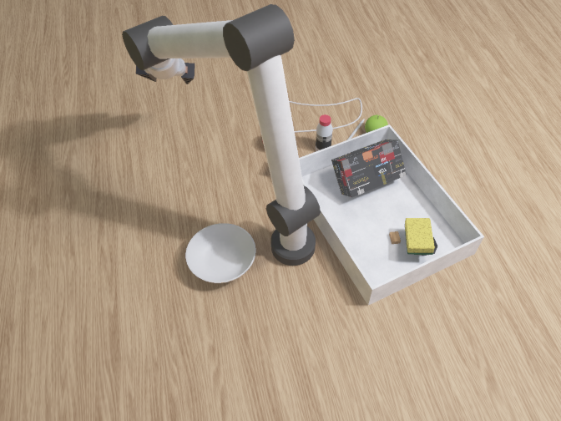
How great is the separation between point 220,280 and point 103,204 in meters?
0.383

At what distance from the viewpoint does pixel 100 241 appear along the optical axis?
49.69 inches

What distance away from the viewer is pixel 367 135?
1.359m

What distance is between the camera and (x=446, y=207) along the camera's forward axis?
1254 mm

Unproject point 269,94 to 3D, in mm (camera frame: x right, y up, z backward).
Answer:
(-19, 198, -894)

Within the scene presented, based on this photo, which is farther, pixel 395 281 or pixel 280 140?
pixel 395 281

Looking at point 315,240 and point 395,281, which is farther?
point 315,240

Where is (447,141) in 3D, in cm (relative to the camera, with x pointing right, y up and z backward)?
(47.2, 19.4, -143.7)

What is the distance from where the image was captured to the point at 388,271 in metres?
1.194

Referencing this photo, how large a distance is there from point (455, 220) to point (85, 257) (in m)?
0.880

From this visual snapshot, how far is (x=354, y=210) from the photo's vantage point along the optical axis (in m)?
1.298

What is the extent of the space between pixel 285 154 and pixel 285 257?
29.7 centimetres

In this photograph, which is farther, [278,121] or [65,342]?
[65,342]

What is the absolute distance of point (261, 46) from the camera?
820mm

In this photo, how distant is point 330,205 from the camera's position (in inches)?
51.56

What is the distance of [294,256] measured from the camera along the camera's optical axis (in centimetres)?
118.6

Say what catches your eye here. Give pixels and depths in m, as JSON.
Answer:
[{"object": "bowl", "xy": [220, 253], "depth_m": 1.231}, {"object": "bottle", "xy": [324, 133], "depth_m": 1.351}, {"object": "sponge", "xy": [419, 236], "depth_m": 1.175}]

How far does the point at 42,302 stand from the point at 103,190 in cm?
31.9
